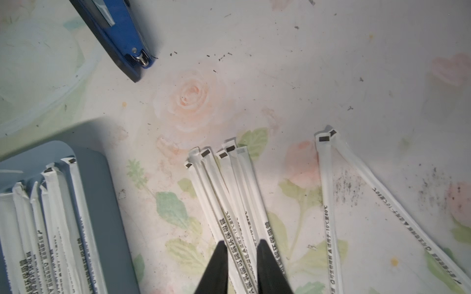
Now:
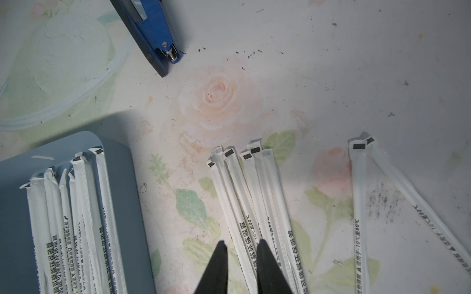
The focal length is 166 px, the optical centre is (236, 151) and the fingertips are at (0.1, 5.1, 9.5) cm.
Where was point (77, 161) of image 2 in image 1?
[49, 172]
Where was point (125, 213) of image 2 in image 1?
[103, 220]
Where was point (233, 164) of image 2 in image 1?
[210, 164]
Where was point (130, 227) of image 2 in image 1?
[109, 235]
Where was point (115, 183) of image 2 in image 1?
[91, 191]
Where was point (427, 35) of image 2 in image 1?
[378, 36]
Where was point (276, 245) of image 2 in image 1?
[254, 236]
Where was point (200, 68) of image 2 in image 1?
[173, 72]
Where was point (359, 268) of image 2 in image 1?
[330, 250]
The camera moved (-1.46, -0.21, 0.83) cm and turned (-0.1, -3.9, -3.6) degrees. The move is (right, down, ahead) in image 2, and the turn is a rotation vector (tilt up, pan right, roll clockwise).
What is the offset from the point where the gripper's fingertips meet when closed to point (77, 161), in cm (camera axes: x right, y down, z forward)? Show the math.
Match in image 1: (49, 172)
Lens distortion: small
With the camera's turn undone = (49, 172) rotated by (0.1, 3.9, 3.6) degrees = (72, 160)
Shift in x = 72 − 77 = -5 px, too small to triangulate
Depth by eye ≈ 21.6 cm
Right of the camera ≈ -20.9 cm
Down from the camera ≈ 1.1 cm
From the fingertips = (right, down, depth) − fingertips = (-20.9, 1.1, 21.6) − (0.1, 5.1, 9.5) = (-21.0, -4.0, 12.1) cm
Would the fingertips close on that exact spot? no
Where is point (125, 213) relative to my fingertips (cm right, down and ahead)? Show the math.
Match in image 1: (103, 220)
Lens distortion: small
With the camera's turn undone = (103, 220) rotated by (0.1, 3.9, 3.6) degrees = (117, 208)
Shift in x = 117 − 125 = -8 px, too small to triangulate
Depth by eye ≈ 18.0 cm
Right of the camera ≈ -12.2 cm
Down from the camera ≈ 6.3 cm
From the fingertips = (right, down, depth) − fingertips = (-12.2, 6.3, 18.0) − (0.1, 5.1, 9.5) = (-12.3, 1.2, 8.5) cm
Would the fingertips close on that exact spot? no
